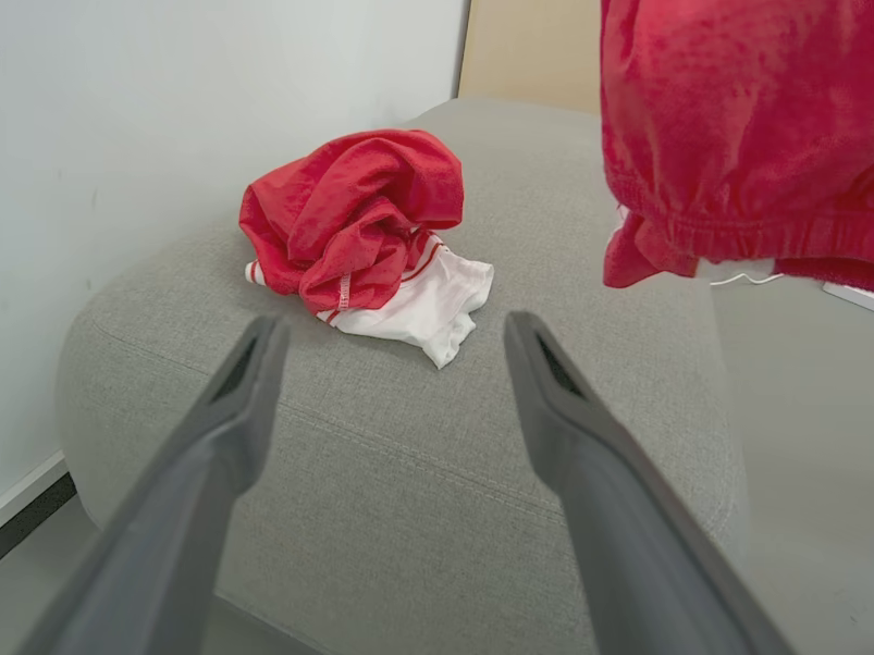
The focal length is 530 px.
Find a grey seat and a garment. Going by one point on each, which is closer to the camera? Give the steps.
Grey seat: pixel (398, 555), depth: about 33.7 cm
Garment: pixel (345, 212), depth: about 38.8 cm
Comparison: 33.7 < 38.8
Answer: grey seat
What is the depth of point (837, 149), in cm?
15.2
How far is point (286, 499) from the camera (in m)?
0.362
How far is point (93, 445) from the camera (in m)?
0.438
